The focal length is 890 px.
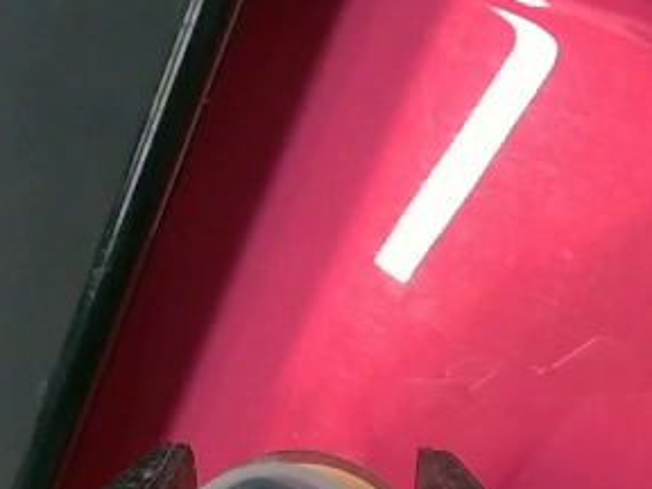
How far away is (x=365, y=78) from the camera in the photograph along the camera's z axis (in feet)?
0.61

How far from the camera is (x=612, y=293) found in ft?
0.54

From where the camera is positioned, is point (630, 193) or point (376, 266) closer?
point (630, 193)

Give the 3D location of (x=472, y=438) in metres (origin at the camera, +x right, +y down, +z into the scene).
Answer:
(0.029, 0.039, 0.175)

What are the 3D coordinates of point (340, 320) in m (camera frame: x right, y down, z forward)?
(0.003, 0.016, 0.187)

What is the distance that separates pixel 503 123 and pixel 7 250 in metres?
0.10

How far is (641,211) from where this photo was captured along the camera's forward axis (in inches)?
6.41

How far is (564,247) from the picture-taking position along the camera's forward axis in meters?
0.17

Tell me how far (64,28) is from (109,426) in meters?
0.08

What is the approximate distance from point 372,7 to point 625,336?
0.08m

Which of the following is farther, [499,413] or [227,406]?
[227,406]

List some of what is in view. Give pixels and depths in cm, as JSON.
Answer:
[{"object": "open pink drawer", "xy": [603, 159], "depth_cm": 16.6}]

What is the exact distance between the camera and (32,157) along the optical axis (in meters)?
0.17

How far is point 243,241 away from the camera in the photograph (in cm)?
19.6

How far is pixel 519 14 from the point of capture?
0.566 feet

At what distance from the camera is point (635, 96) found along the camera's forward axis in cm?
16.3

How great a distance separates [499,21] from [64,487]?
0.397 ft
